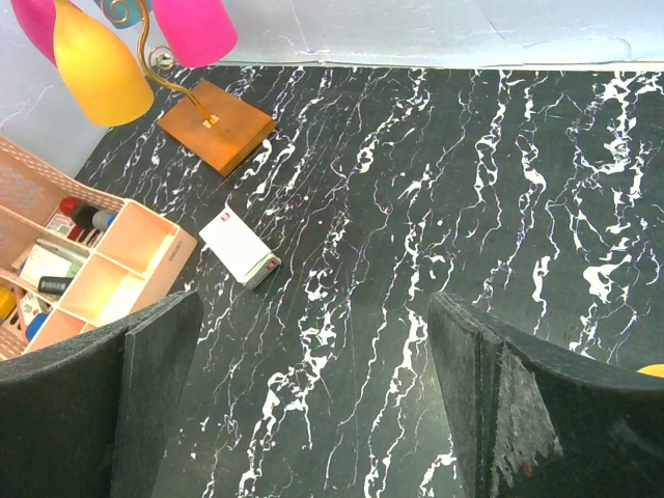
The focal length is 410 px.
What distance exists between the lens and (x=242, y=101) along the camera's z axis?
68.0 centimetres

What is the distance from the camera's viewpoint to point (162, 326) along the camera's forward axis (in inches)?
4.58

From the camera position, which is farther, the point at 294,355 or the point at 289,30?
the point at 289,30

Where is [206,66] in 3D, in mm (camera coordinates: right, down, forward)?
(-247, -365, 796)

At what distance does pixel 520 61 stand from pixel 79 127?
78.4cm

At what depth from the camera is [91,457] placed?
82 millimetres

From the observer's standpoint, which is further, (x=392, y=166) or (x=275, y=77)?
(x=275, y=77)

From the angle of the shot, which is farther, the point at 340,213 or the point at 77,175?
the point at 77,175

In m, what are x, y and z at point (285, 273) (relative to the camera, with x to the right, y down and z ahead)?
(-0.060, 0.026, 0.523)

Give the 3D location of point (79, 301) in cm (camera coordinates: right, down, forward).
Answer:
(-32.6, 6.2, 52.0)

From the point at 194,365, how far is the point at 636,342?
1.551ft

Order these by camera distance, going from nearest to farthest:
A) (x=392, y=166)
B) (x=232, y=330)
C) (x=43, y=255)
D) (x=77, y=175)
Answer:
(x=232, y=330) < (x=392, y=166) < (x=43, y=255) < (x=77, y=175)

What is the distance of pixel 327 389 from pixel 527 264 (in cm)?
25.3

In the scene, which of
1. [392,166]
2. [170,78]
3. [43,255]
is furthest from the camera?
[170,78]

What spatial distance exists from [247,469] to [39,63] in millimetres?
755

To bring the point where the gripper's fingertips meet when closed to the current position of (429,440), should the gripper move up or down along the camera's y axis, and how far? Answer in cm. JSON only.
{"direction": "down", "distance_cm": 16.2}

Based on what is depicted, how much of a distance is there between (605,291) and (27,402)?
0.459m

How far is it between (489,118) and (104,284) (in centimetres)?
55.8

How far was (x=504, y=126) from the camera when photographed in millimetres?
520

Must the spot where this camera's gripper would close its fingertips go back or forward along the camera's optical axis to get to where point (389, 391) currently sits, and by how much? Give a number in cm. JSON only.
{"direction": "forward", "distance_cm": 27.0}

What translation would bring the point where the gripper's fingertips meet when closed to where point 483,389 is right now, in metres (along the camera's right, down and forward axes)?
(0.045, 0.017, -0.050)

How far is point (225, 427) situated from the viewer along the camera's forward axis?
456 mm

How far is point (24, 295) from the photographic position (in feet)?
2.086

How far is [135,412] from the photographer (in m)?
0.100

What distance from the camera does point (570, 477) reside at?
0.068 m

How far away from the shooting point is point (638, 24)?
0.487 m

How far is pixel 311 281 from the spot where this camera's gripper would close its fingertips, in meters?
0.358
